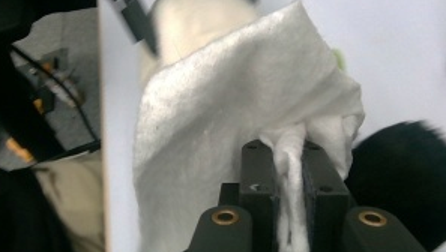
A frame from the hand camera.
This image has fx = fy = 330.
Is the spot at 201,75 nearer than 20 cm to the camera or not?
yes
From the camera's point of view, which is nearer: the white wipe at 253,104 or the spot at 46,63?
white wipe at 253,104
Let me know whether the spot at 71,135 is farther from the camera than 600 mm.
yes
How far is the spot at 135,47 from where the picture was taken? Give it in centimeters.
39
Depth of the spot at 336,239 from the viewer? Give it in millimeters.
74
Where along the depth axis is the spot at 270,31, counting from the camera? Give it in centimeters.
9
